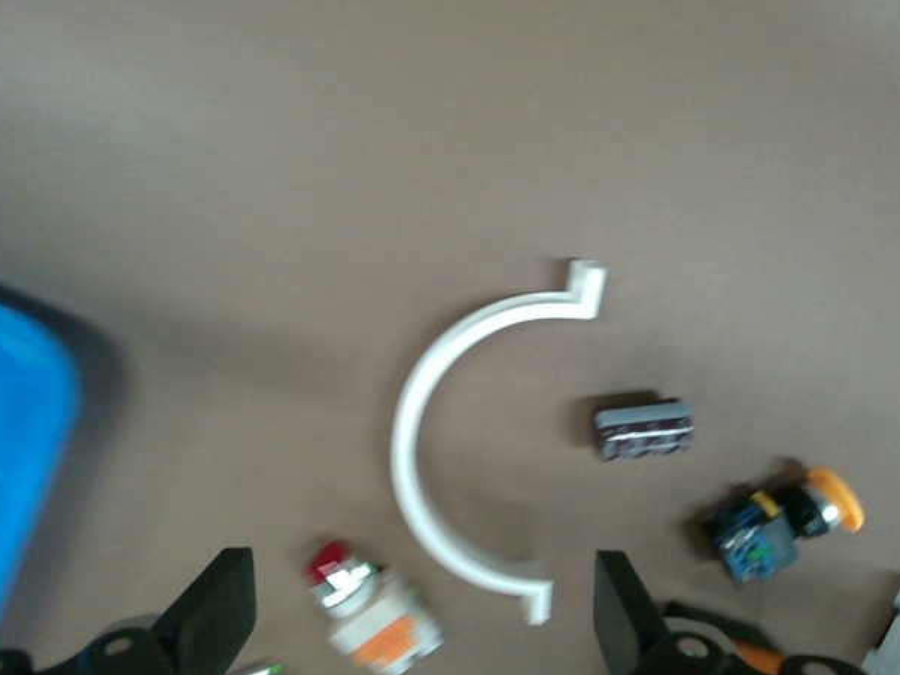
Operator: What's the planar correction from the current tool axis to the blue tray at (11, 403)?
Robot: left: 21.2 centimetres, then up: 3.2 centimetres
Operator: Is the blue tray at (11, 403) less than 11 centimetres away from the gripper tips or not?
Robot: no
